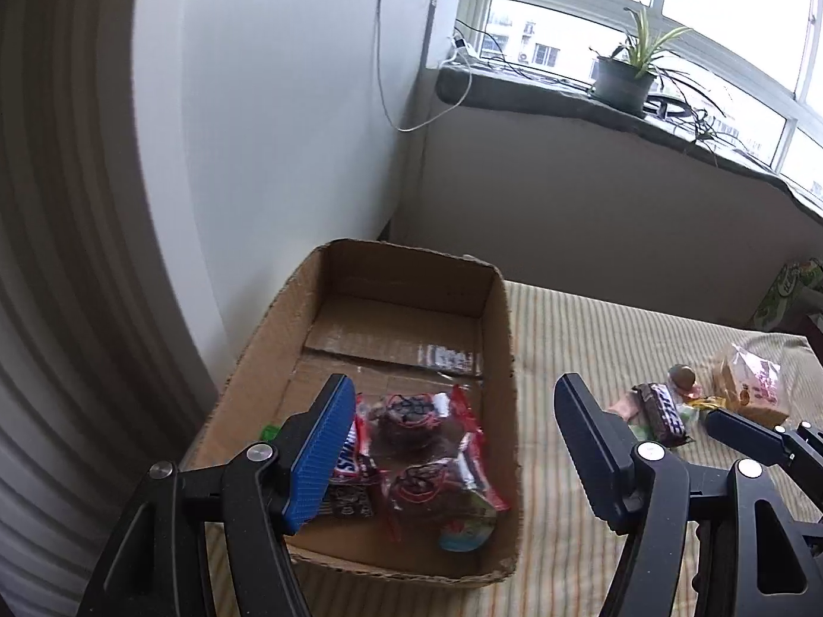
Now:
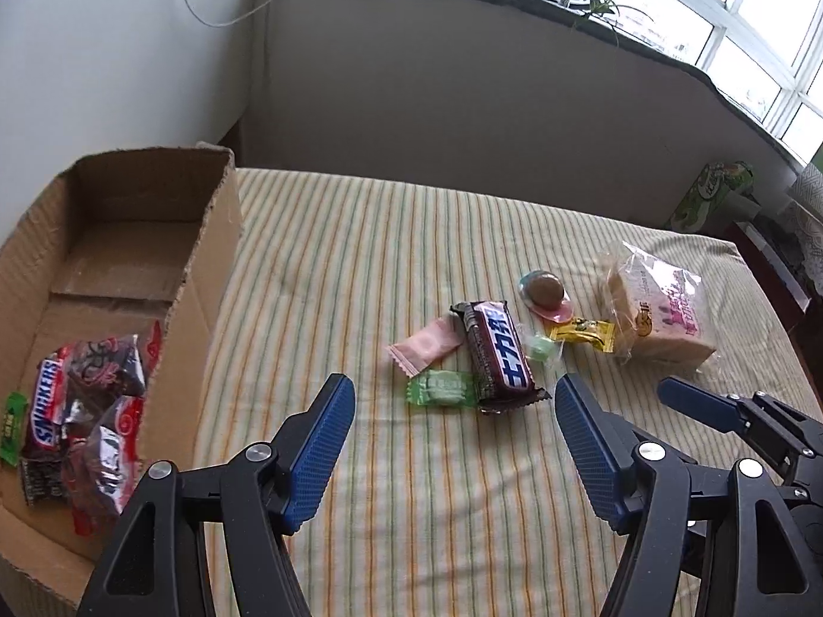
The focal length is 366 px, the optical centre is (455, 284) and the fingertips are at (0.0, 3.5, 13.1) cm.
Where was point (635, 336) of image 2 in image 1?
[739, 405]
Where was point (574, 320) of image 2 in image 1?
[701, 396]
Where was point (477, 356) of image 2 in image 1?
[653, 416]
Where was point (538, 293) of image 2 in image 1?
[679, 379]
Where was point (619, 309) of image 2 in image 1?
[729, 388]
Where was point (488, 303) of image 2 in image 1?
[657, 384]
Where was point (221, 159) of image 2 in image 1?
[489, 272]
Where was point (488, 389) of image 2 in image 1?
[663, 435]
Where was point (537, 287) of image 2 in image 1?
[679, 375]
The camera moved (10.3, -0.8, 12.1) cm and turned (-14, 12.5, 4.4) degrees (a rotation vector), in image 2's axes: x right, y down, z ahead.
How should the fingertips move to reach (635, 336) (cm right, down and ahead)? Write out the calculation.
Match in image 1: (739, 405)
Lens distortion: too large to triangulate
Estimated depth ≈ 22.1 cm
Right of the camera ≈ 11.9 cm
Down from the camera ≈ 3.5 cm
Offset = (right, down, depth) − fingertips = (11.9, 3.5, 22.1) − (0.0, 3.5, 13.1) = (11.9, 0.0, 9.0) cm
Is that point where the fingertips would close? no
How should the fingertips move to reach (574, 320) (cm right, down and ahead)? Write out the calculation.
Match in image 1: (701, 396)
Lens distortion: too large to triangulate
Estimated depth ≈ 24.4 cm
Right of the camera ≈ 8.3 cm
Down from the camera ≈ 2.5 cm
Offset = (right, down, depth) − fingertips = (8.3, 2.5, 24.4) − (0.0, 3.5, 13.1) = (8.3, -1.0, 11.3) cm
Is that point where the fingertips would close? no
